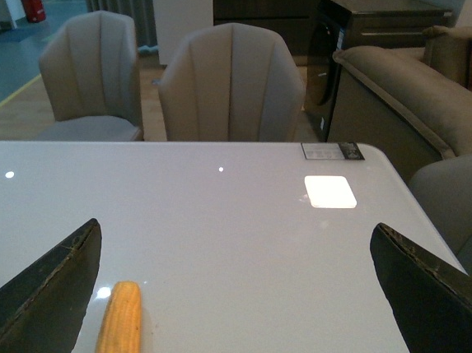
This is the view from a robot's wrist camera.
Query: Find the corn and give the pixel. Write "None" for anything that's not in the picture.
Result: x=120, y=320
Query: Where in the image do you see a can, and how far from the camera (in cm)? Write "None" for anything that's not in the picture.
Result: None
